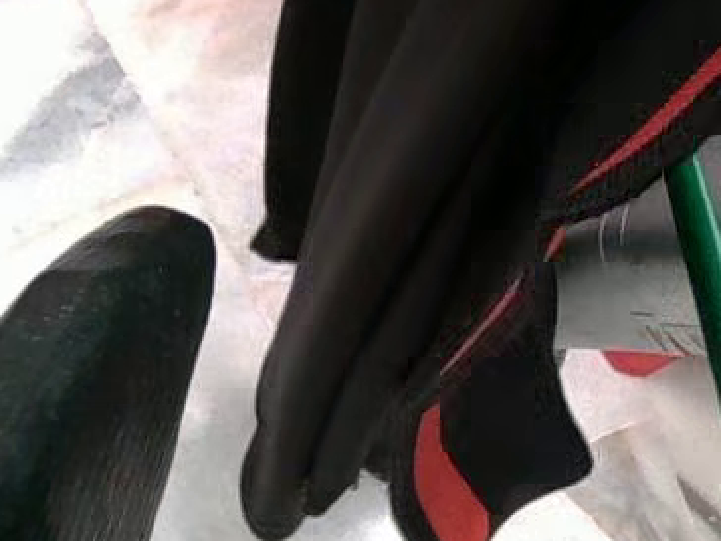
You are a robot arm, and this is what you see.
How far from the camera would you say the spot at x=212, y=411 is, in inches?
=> The spot at x=212, y=411 sits about 32.0 in away.
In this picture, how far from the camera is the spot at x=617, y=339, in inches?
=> Roughly 14.8 in from the viewpoint.
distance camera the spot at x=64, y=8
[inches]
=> I'd say 37.6 in.
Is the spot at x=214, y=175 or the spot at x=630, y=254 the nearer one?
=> Should be the spot at x=630, y=254.
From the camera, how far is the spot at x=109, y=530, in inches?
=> 2.8 in from the camera.
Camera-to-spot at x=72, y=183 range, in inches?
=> It's roughly 34.4 in from the lens.
